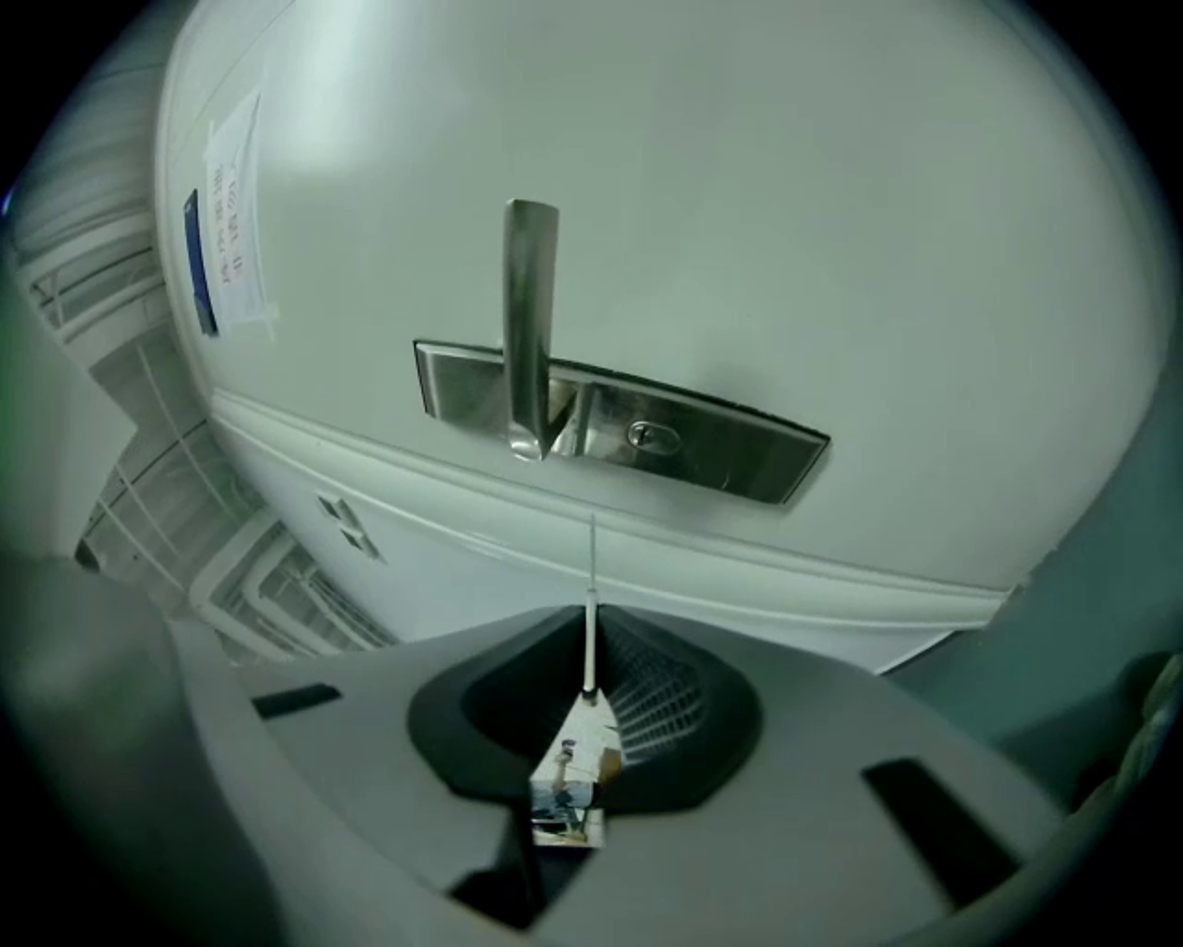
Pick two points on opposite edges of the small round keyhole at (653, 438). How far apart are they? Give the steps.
Actual span ≈ 4.2 cm
Edges: (625, 431), (681, 446)
Span in the image = √((681 - 625)² + (446 - 431)²) = 58 px
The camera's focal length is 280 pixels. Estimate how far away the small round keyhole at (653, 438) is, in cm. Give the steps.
Distance from the camera = focal length × actual span / span in the image = 280 × 4.2 / 58 = 20.3 cm
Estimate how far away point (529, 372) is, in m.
0.122
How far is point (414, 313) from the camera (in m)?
0.184
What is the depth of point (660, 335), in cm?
16.3
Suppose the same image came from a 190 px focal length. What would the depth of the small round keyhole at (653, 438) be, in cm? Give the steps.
Distance from the camera = focal length × actual span / span in the image = 190 × 4.2 / 58 = 13.8 cm
